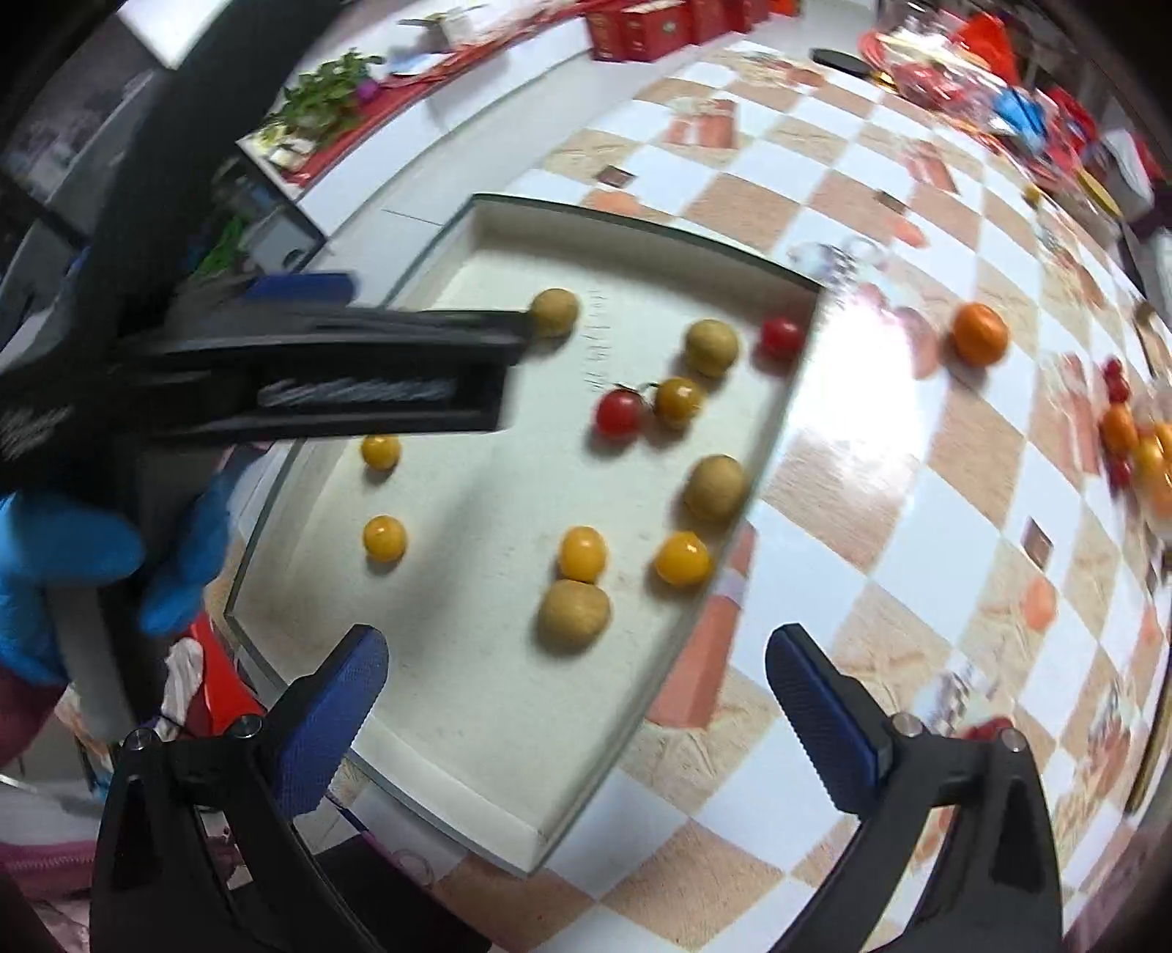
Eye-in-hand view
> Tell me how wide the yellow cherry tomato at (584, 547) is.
1.9 centimetres
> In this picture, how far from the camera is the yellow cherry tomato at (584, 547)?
17.7 centimetres
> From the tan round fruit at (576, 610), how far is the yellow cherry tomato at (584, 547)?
2.5 centimetres
